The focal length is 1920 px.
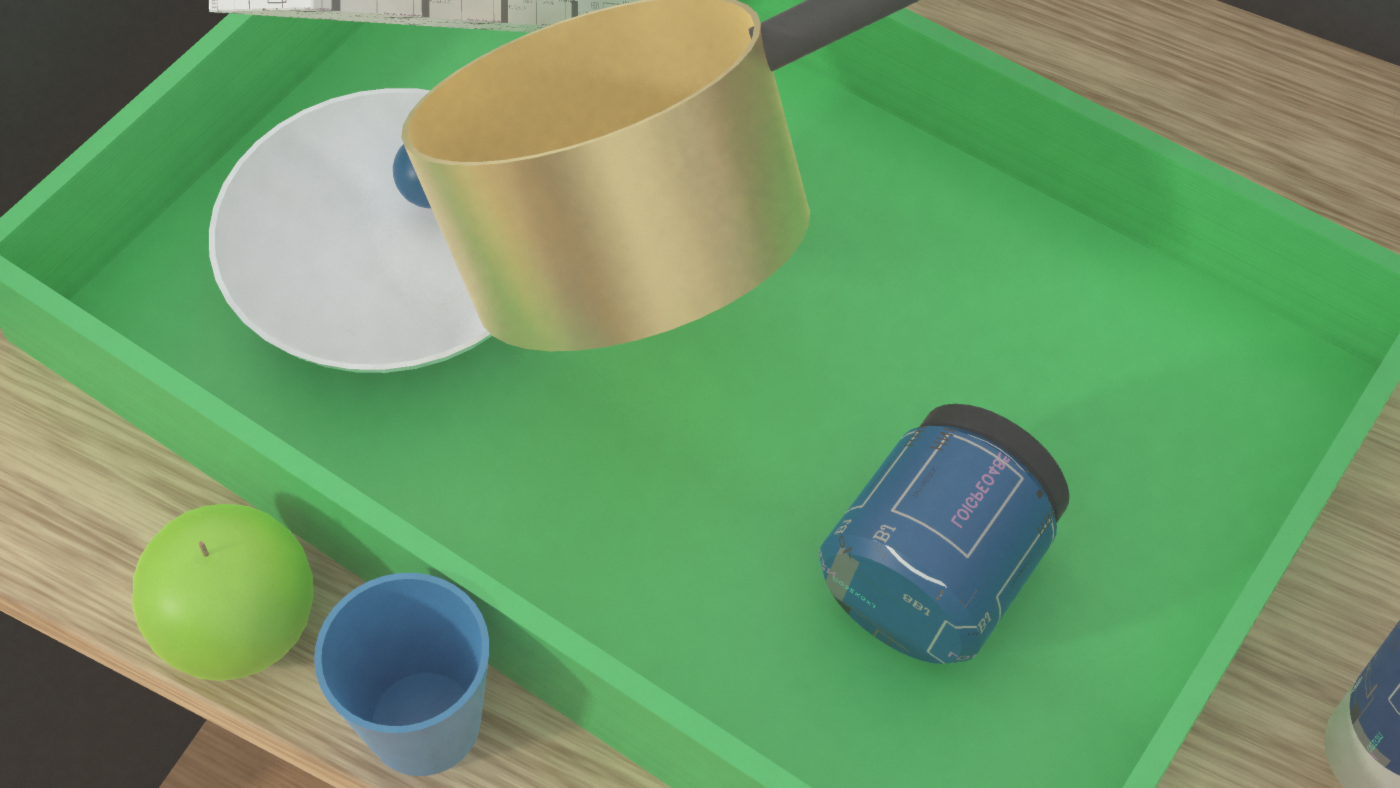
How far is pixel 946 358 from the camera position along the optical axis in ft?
3.228

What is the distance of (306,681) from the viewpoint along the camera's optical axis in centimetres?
89.1

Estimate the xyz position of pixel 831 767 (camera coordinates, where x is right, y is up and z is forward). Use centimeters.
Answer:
(5.9, -16.9, 86.7)

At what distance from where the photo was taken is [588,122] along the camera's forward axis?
3.155 ft

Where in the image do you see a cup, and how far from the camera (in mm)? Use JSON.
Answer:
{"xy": [407, 669], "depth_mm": 884}

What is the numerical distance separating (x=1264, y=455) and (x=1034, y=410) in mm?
115

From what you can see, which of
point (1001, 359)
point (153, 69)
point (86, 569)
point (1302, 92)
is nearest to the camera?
point (86, 569)

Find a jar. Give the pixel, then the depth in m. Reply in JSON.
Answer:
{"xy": [946, 533], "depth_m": 0.835}

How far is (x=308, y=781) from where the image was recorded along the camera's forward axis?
1.612 meters

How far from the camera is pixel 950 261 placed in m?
1.016

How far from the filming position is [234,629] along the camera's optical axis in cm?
83.9

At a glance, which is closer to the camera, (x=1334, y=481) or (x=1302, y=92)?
(x=1334, y=481)

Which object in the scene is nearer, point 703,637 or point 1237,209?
point 703,637

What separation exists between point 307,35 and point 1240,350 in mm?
531

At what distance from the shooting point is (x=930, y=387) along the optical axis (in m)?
0.974

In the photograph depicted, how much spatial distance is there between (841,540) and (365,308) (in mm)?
297

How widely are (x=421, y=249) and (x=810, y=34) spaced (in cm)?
27.1

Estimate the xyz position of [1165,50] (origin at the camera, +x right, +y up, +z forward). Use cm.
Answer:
(26.7, 19.7, 110.0)

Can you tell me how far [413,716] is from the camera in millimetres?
878
